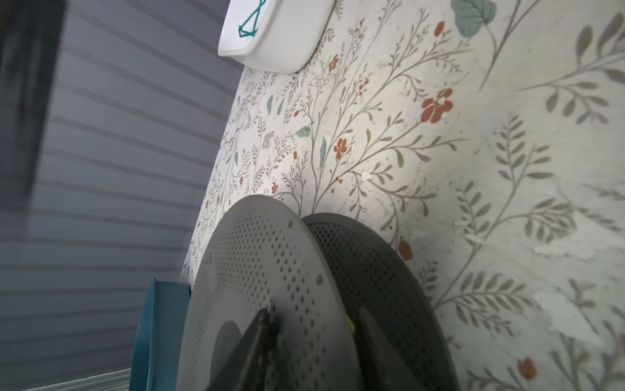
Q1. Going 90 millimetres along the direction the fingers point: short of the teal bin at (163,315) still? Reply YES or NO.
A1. YES

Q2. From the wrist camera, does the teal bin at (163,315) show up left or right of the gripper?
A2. Left

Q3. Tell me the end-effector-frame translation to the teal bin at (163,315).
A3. 244 millimetres to the left / 240 millimetres down / 183 millimetres forward

